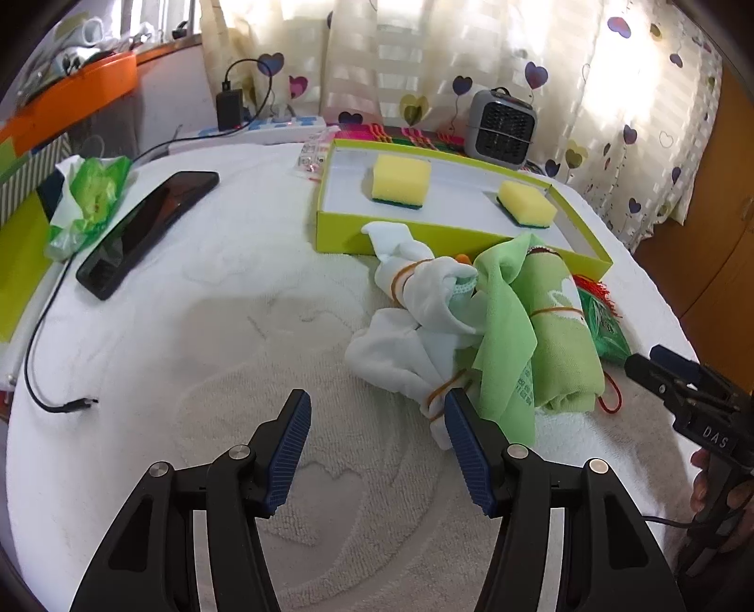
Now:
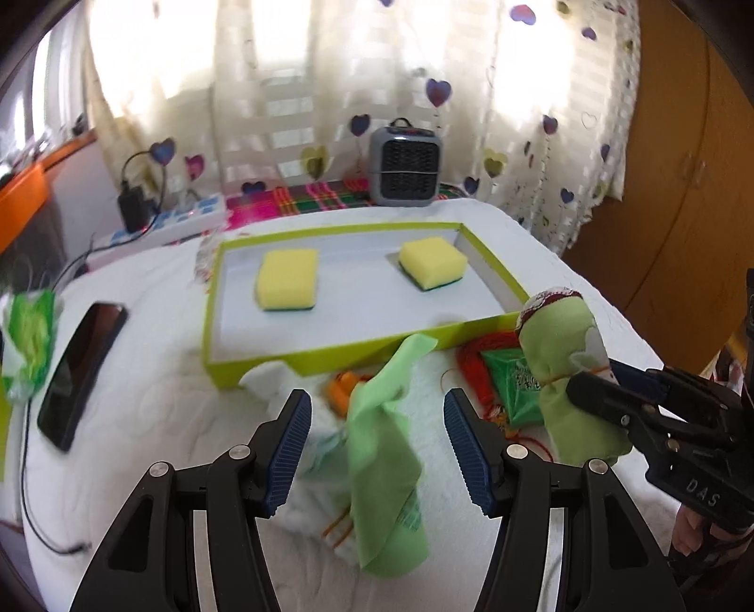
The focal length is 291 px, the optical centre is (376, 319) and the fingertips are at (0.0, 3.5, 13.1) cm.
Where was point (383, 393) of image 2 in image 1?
[515, 257]
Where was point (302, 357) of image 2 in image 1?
[419, 228]
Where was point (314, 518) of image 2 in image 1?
[424, 376]
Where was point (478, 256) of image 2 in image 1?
[563, 215]
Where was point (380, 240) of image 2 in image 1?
[479, 179]
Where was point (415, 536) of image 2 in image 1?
[528, 412]
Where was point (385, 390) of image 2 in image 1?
[516, 256]
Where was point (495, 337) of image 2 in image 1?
[579, 279]
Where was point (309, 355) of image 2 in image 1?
[427, 228]
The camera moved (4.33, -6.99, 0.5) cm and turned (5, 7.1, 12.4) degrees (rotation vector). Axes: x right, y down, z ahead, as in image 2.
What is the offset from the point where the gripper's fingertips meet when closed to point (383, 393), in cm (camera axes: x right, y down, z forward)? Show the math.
Match in image 1: (515, 257)
Lens distortion: too large to triangulate
Estimated depth ≈ 14.1 cm
Right of the camera = (x - centre x) × depth / focal length = (383 - 376) × 14.1 / 291 = 0.3 cm
Down from the camera = (y - centre y) × depth / focal length = (393 - 319) × 14.1 / 291 = 3.6 cm
From the fingertips = (right, down, depth) - fingertips = (0.3, 3.6, 14.1) - (0.0, 3.5, 13.1) = (0.3, 0.1, 1.0) cm
Between the fingers? maybe
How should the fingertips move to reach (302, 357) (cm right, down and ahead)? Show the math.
Match in image 1: (419, 228)
Lens distortion: small
Corrected for the turn = (419, 228) rotated by (-5, -7.1, -12.4) degrees = (365, 253)
Parallax in y = 253 - 357 = -104 px
Pixels from centre = 253 - 319 = -66 px
Depth = (focal length × move down - pixels from centre × move ahead) / parallax = (291 × (-6.99) - (-66) × 0.5) / (-104) = (-2034.09 - (-33)) / (-104) = -2001.09 / (-104) = 19.2 cm
Right of the camera = (x - centre x) × depth / focal length = (302 - 376) × 19.2 / 291 = -4.9 cm
Down from the camera = (y - centre y) × depth / focal length = (357 - 319) × 19.2 / 291 = 2.5 cm
From the fingertips = (right, down, depth) - fingertips = (-4.9, 2.5, 19.2) - (0.0, 3.5, 13.1) = (-4.9, -1.0, 6.1) cm
Between the fingers? no
